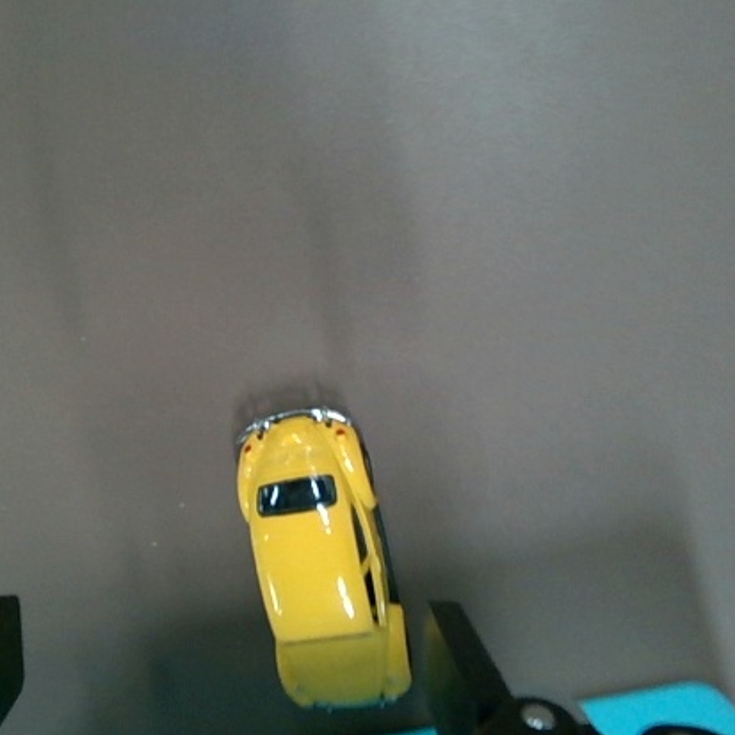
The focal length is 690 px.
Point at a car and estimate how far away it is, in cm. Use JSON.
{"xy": [317, 563], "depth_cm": 22.5}
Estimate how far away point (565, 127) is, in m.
0.223
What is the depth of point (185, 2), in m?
0.239
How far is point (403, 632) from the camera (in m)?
0.242
